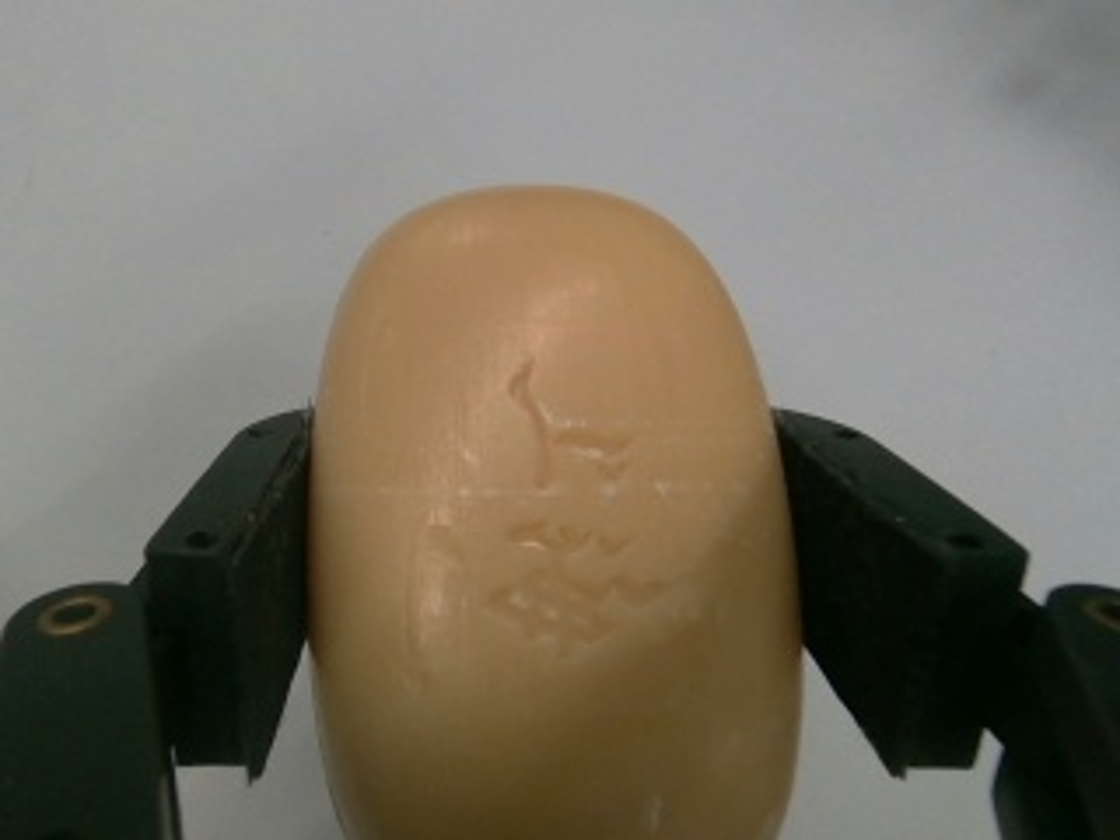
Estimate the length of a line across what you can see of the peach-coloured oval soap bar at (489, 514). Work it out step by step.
Actual size ≈ 5.2 cm
Edge pixels: (313, 514), (785, 514)
Size in the image = 785 - 313 = 472 px
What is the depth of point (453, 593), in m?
0.074
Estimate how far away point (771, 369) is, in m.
0.186
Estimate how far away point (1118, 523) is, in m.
0.174
